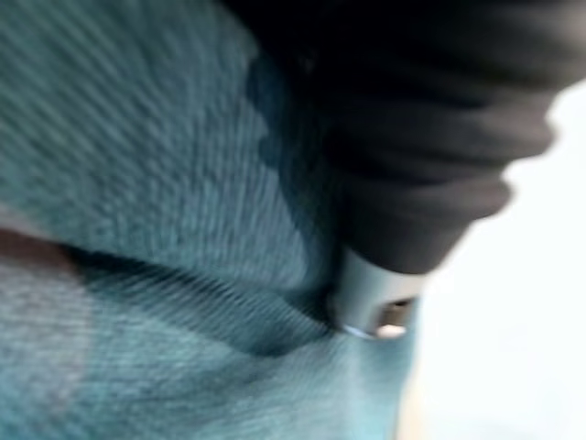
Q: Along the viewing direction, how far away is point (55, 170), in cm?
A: roughly 6.8 cm
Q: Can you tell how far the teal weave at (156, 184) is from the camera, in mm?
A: roughly 83 mm
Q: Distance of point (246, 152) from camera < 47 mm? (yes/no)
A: no
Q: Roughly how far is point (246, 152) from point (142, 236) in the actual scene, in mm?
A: roughly 42 mm
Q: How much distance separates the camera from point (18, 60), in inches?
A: roughly 3.1 in
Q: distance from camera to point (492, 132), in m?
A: roughly 0.061 m
